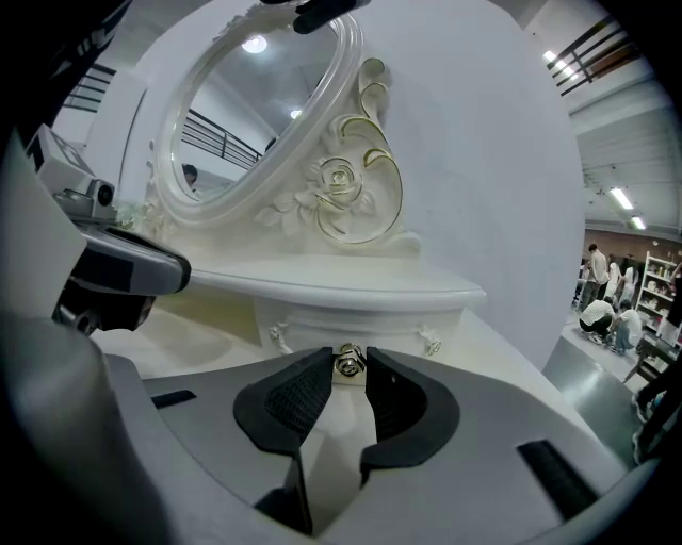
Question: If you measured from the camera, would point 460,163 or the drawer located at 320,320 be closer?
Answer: Should be the drawer located at 320,320.

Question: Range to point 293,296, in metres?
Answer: Point 293,296 sits about 0.107m away.

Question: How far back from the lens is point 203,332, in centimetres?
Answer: Depth: 17.0cm.

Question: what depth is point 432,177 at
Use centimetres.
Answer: Roughly 18.8cm.

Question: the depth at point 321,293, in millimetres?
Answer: It's roughly 104mm from the lens.

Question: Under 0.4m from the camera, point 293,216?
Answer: yep

